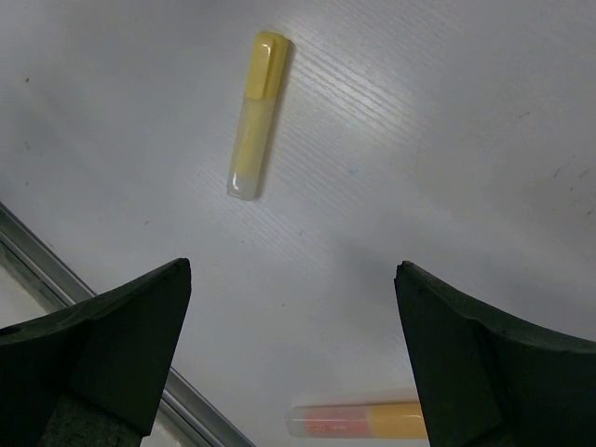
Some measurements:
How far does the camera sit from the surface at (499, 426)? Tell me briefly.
From the viewpoint of this photo, the surface at (499, 426) is 7.0 centimetres away.

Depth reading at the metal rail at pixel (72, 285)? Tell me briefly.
Looking through the camera, the metal rail at pixel (72, 285) is about 38.6 centimetres away.

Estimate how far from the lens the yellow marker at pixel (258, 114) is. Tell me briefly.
The distance from the camera to the yellow marker at pixel (258, 114) is 25.6 centimetres.

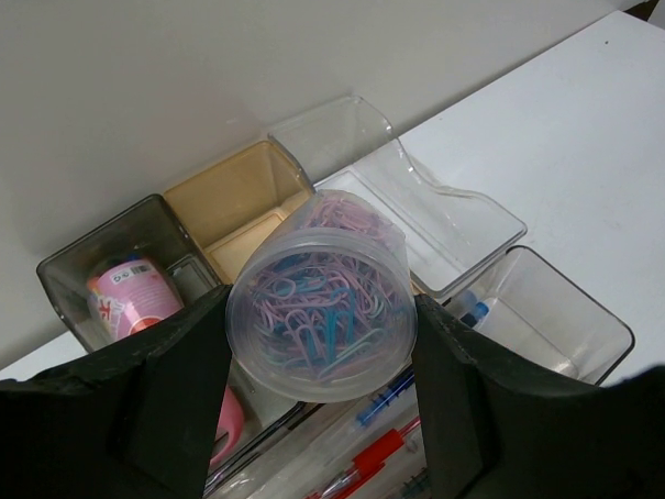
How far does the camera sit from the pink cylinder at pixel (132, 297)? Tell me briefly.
From the viewpoint of this photo, the pink cylinder at pixel (132, 297) is 25.1 centimetres away.

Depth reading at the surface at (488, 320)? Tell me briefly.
Looking through the camera, the surface at (488, 320) is about 28.2 centimetres away.

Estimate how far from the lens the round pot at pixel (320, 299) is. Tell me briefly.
The distance from the camera to the round pot at pixel (320, 299) is 12.8 centimetres.

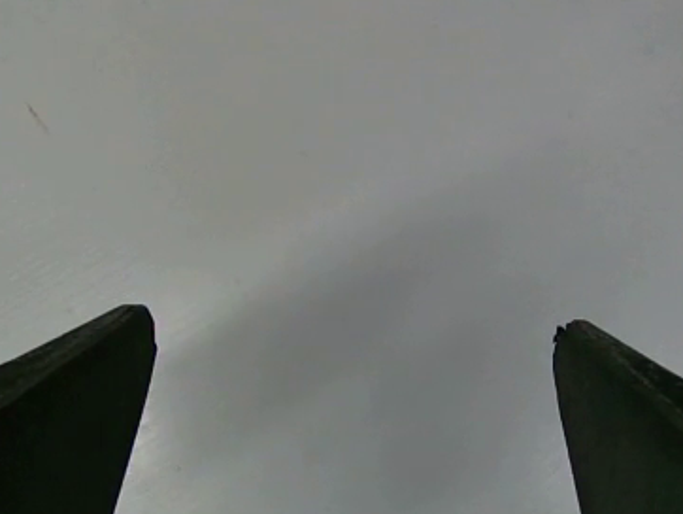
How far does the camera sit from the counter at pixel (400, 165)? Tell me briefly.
From the viewpoint of this photo, the counter at pixel (400, 165) is 38.7 centimetres away.

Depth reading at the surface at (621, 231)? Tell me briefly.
Looking through the camera, the surface at (621, 231) is about 40.1 centimetres away.

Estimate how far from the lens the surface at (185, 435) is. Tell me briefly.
The distance from the camera to the surface at (185, 435) is 35.1 centimetres.

